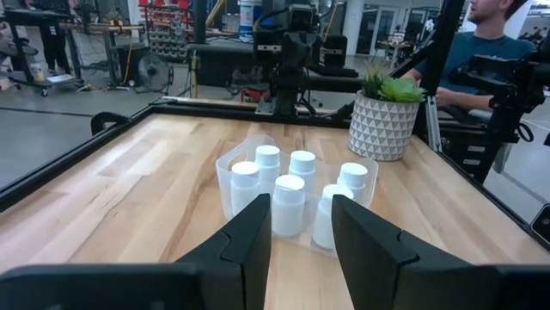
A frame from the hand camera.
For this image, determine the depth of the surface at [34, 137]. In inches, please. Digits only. 117.5
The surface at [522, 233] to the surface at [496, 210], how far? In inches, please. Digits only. 2.3
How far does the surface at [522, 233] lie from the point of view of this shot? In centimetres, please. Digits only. 40.8
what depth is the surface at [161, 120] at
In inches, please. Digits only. 29.8
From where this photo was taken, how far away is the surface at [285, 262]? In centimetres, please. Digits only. 33.5
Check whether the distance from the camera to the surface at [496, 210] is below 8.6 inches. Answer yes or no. no
